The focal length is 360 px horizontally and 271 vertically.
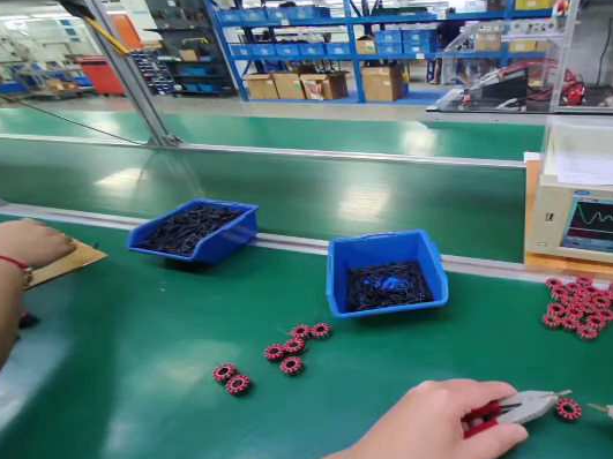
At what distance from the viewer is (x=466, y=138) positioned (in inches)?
46.41

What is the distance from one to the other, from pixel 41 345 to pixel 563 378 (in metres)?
0.545

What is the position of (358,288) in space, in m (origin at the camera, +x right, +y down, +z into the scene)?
(0.063, 0.092, 0.438)

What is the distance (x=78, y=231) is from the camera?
2.488ft

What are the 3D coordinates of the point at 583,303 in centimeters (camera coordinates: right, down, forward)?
(29.4, 11.0, 33.2)

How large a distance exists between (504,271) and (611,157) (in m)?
0.237

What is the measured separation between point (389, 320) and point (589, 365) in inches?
7.88

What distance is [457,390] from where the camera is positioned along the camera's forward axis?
24.3 cm

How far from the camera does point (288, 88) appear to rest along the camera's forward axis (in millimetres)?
5306

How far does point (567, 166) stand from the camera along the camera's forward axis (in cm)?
35.2

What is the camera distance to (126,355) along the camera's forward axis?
461mm

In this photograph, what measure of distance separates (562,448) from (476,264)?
25.4 cm

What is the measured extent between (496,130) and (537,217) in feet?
2.927

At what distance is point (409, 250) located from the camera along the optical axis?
0.454m

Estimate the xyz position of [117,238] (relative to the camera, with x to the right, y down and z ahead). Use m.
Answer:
(-0.288, 0.016, 0.719)

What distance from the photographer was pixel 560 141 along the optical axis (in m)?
0.433

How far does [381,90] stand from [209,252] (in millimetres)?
4653

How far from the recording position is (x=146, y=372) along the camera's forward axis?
1.410 ft
